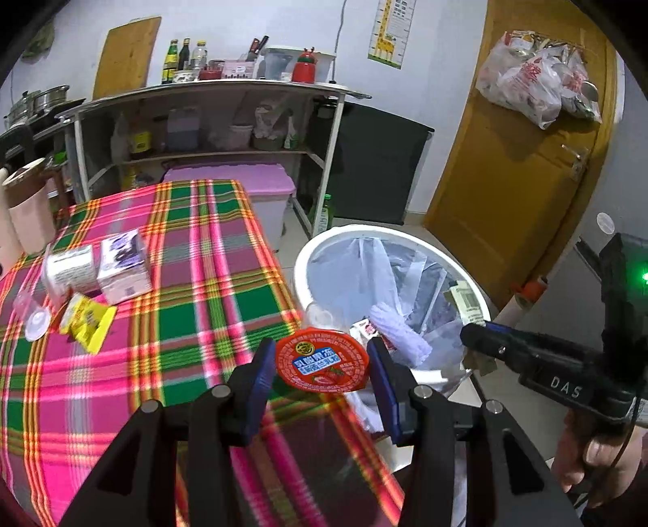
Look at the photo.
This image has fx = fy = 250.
Can you see whether the spot at pixel [352, 426] or the spot at pixel [173, 314] is farther from the camera? the spot at pixel [173, 314]
Let me know the depth of the spot at pixel [324, 217]. around 1128 mm
How far off is the spot at pixel [115, 232] from the spot at pixel [173, 314]? around 193 mm
Find the depth of the spot at pixel [479, 294]. around 282 mm
Tell me the distance from the camera to the spot at pixel [117, 216]. around 283 mm
What's the depth to the spot at pixel [115, 232]? around 256 mm
How much is the distance from the spot at pixel [324, 217] to the spot at pixel [479, 294]? around 920 mm
